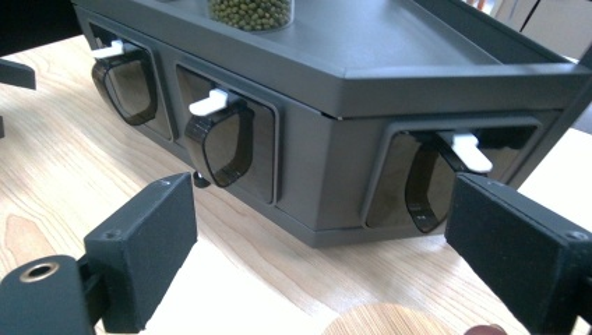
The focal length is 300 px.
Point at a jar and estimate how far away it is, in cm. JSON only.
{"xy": [253, 16], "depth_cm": 20.8}
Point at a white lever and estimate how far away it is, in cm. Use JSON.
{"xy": [212, 103], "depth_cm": 16.3}
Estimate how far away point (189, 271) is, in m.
0.214
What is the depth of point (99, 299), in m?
0.062
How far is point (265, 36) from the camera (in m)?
0.217
